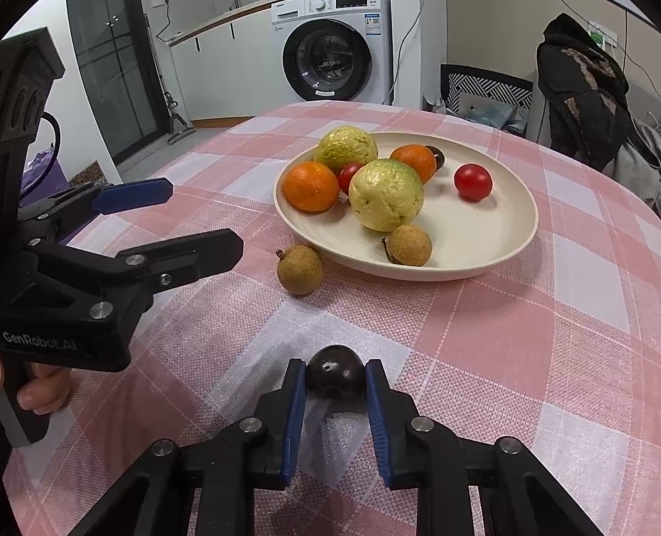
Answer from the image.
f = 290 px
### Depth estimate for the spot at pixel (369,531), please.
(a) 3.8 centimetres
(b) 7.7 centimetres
b

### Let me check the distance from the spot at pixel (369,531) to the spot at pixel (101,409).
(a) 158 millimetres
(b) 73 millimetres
a

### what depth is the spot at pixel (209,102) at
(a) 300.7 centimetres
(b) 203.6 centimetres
b

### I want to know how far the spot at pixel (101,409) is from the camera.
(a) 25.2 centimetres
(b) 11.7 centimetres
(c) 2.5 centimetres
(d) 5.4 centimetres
b

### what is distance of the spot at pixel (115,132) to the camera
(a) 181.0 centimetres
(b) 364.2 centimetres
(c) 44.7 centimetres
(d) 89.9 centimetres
a

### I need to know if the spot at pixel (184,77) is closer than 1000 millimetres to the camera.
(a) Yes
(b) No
b

